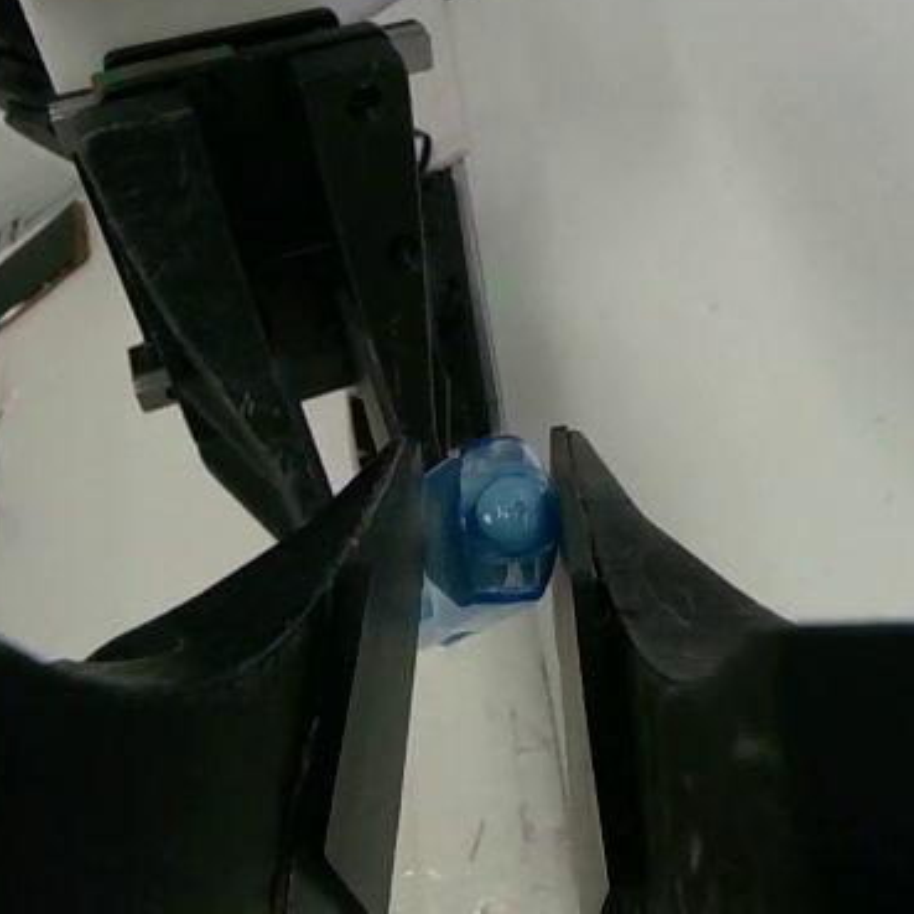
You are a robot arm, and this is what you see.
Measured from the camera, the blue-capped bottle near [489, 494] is 13.1 cm away.
